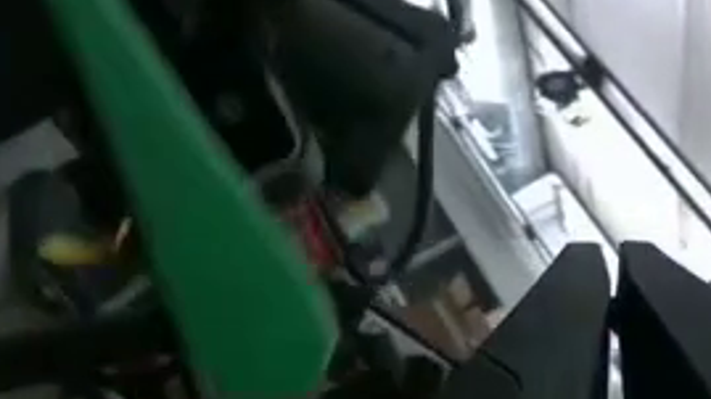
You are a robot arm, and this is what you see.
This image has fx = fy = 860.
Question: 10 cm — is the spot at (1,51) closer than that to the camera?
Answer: No.

